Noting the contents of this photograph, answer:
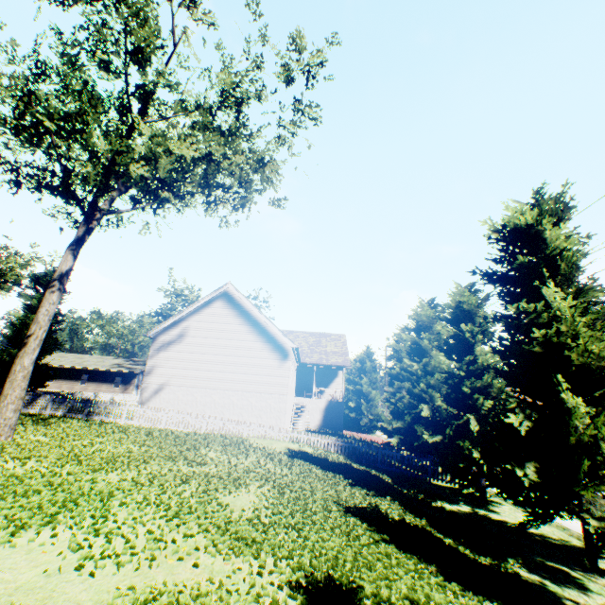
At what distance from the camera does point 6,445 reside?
1013 centimetres

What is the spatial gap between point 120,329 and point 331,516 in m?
86.9

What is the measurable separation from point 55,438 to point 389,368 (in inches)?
914

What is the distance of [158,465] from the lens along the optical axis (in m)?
9.91

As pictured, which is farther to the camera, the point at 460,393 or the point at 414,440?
the point at 414,440

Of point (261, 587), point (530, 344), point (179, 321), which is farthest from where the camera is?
point (179, 321)

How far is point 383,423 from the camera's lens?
2456 centimetres

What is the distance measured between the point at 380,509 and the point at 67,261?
53.0ft

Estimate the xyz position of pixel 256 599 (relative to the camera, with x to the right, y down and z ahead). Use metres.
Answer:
(-0.66, 4.29, 4.36)

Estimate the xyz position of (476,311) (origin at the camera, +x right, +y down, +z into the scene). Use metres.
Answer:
(8.93, 0.46, 15.49)

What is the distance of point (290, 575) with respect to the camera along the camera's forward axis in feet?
16.8

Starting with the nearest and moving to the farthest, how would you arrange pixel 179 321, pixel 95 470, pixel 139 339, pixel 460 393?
pixel 95 470
pixel 460 393
pixel 179 321
pixel 139 339

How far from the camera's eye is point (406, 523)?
8.70 meters

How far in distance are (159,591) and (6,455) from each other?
905 cm

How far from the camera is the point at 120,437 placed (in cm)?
1409

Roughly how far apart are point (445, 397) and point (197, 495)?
12.0 metres

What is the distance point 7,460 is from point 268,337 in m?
14.8

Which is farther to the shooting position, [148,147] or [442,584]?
[148,147]

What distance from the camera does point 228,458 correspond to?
11891mm

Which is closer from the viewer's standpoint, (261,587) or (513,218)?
(261,587)

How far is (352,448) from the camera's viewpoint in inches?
718

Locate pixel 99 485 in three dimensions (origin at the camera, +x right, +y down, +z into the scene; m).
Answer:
(-5.09, 4.59, 7.60)

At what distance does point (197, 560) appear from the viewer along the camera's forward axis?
5.04 metres
